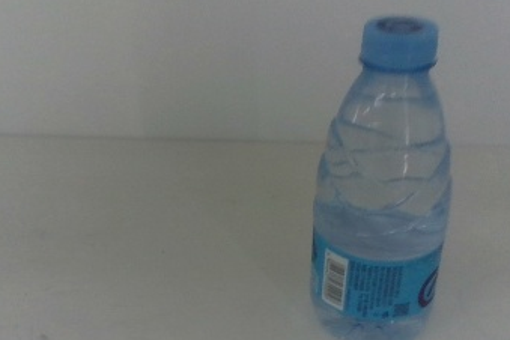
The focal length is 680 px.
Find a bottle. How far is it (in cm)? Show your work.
Position in the image: (382, 194)
Edge pixels: (317, 173), (450, 189)
Span in the image = sqrt((450 - 317)^2 + (189 - 173)^2) = 134 px
True span ≈ 6.2 cm
Distance = focal length * true span / span in the image = 680 * 6.2 / 134 = 31.5 cm
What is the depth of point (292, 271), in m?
0.417
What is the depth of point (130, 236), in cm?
44.7
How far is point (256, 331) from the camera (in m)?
0.374
